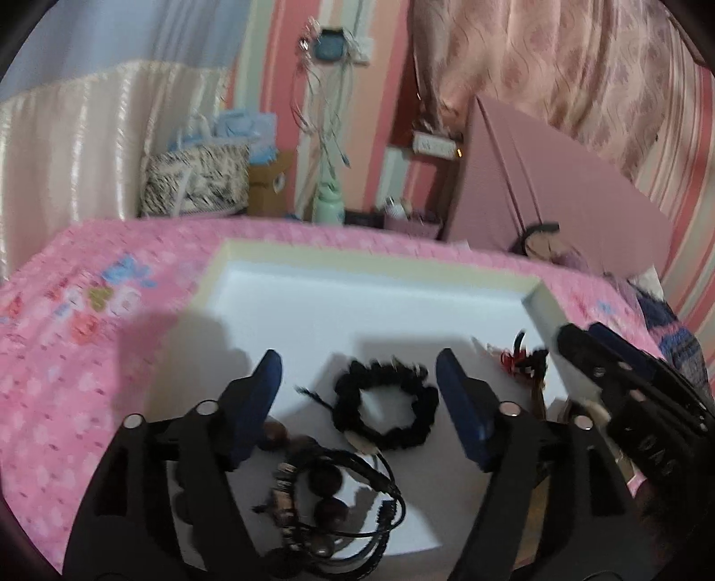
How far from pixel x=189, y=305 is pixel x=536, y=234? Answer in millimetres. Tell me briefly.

Looks like 1029 mm.

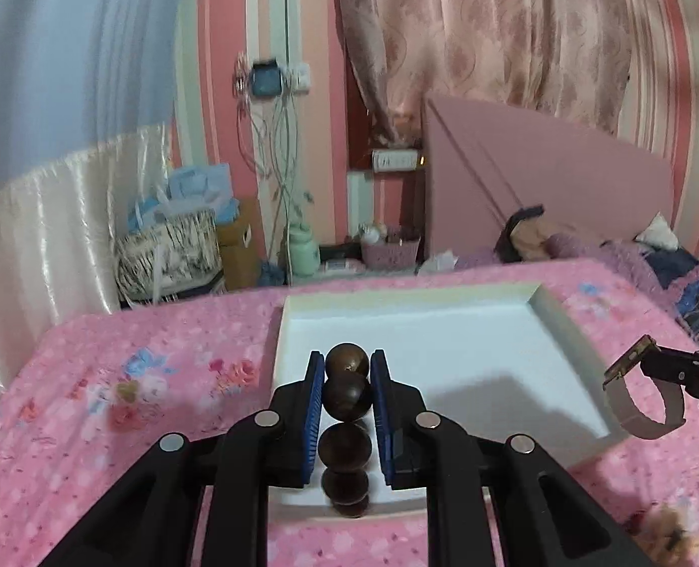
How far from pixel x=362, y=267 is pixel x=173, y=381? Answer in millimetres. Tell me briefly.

Looks like 798 mm.

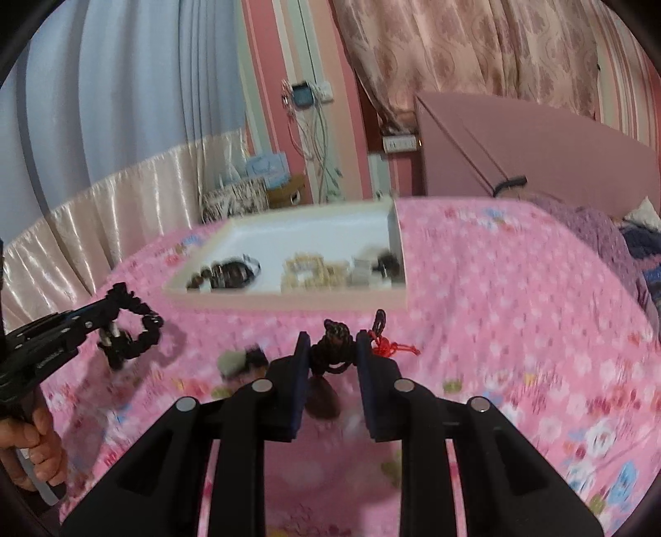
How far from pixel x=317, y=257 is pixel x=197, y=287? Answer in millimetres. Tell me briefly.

Looks like 191 mm.

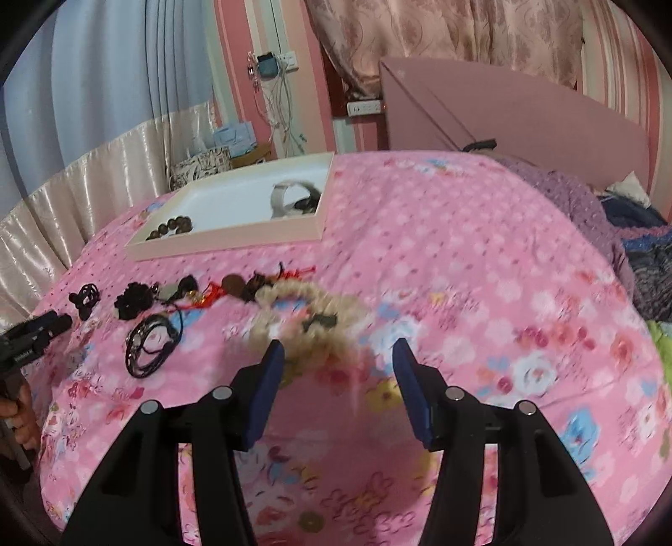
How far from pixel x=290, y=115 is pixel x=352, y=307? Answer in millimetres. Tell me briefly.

Looks like 1090 mm.

